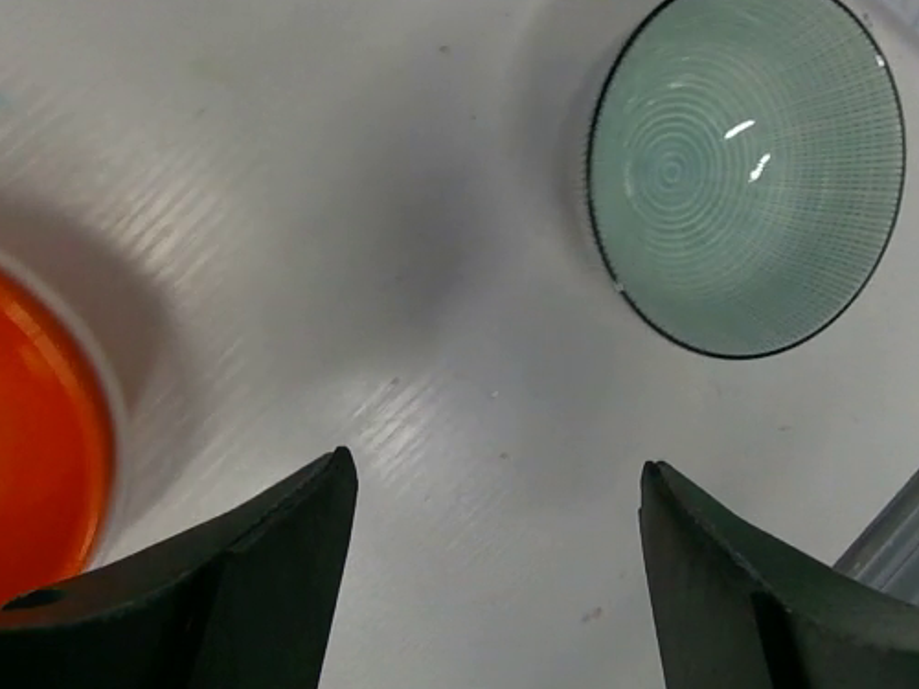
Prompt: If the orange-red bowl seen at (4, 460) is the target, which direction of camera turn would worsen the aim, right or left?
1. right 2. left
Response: 1

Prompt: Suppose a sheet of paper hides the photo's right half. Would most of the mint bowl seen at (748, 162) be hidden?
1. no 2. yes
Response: 2

